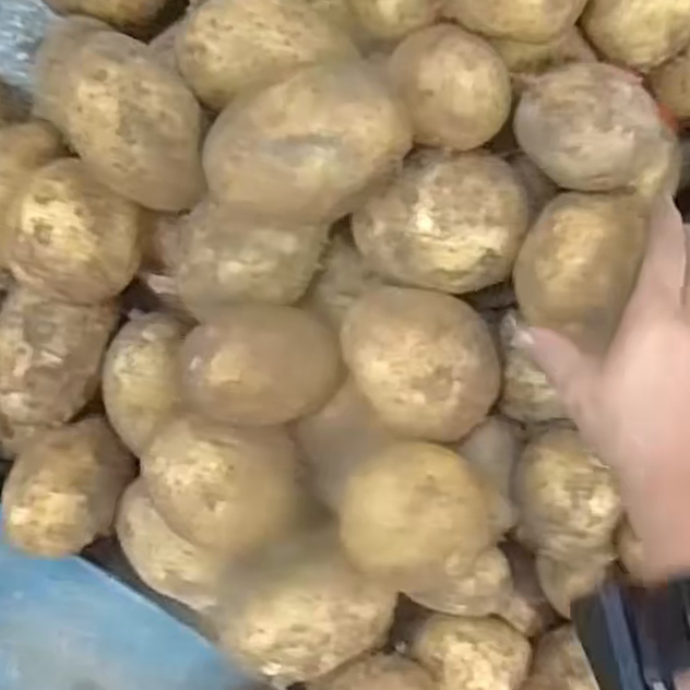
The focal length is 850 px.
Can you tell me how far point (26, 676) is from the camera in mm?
582

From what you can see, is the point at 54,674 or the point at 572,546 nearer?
the point at 572,546

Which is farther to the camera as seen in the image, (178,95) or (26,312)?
(26,312)

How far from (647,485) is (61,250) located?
1.100 ft

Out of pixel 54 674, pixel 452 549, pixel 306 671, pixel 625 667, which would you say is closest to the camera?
pixel 625 667

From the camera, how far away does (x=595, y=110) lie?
1.329 feet

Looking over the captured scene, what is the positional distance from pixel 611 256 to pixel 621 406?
104 millimetres

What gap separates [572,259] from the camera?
42.1 cm

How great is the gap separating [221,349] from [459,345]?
126 millimetres

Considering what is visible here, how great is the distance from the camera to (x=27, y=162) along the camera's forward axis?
534 mm

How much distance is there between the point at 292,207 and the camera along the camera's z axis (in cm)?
42.9

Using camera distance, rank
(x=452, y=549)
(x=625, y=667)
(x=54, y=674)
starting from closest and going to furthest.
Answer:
(x=625, y=667)
(x=452, y=549)
(x=54, y=674)

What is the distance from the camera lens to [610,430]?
35.6cm

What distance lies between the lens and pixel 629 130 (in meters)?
0.407

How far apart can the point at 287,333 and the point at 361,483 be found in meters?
0.094

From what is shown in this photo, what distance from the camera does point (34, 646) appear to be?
578 mm

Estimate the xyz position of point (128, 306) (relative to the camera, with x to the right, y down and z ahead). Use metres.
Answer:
(-0.134, -0.026, 0.559)

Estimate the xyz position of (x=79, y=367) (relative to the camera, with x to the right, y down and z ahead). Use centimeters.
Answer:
(-16.0, 1.2, 55.1)

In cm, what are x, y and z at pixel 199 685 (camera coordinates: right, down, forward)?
(-9.1, 21.9, 58.3)

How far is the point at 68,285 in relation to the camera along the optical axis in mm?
501

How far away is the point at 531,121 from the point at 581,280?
0.284ft

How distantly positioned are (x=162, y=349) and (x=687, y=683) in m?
0.346
